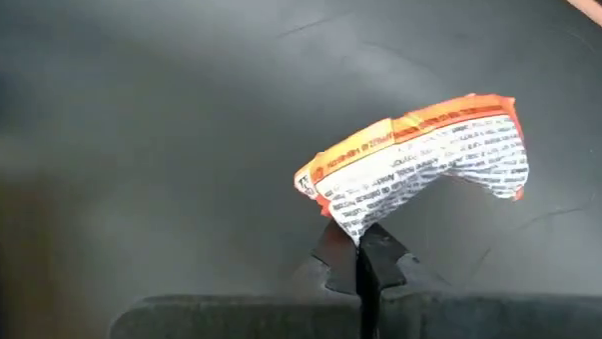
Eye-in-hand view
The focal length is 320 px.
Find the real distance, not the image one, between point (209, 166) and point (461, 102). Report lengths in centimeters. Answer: I'd say 16.8 centimeters.
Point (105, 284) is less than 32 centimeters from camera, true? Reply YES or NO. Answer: YES.
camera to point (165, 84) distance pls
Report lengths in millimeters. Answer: Looks like 216 millimeters.
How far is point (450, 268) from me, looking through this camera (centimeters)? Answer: 18.8 centimeters from the camera.
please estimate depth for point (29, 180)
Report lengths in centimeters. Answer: Close to 25.5 centimeters.
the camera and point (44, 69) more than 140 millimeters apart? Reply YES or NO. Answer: YES.
